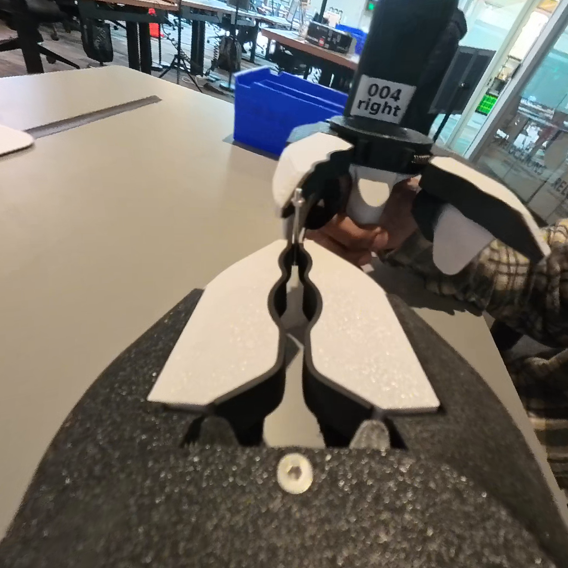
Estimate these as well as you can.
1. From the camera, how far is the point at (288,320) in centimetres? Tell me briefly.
It's roughly 26.6 cm from the lens.
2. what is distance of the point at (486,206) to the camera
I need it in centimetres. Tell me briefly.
Depth: 14.4 cm.
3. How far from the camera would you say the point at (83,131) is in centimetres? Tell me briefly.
42.1 cm or so.
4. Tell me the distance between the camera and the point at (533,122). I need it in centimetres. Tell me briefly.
The point at (533,122) sits about 288.2 cm away.
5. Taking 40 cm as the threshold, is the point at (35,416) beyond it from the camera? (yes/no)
No.
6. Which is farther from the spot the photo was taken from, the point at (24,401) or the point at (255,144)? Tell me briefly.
The point at (255,144) is the farther one.
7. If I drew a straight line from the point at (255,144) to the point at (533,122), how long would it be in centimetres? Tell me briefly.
Looks like 380.8 cm.
